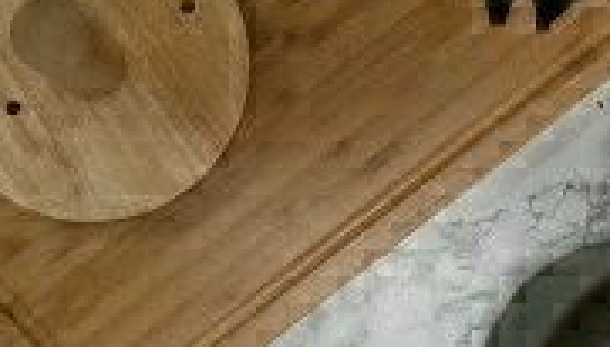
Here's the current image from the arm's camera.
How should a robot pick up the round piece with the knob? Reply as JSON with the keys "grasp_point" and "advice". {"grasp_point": "central knob", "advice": "Close gently around the knob and lift straight up, keeping it level."}
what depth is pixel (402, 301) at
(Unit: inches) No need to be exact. 20 inches
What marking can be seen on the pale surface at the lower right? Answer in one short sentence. It has dark, irregular marble-like veins.
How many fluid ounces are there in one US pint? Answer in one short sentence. One US pint contains 16 US fluid ounces.
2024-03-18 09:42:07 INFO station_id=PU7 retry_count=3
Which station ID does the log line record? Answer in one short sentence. The station ID is PU7.
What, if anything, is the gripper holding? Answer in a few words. Nothing that can be seen.
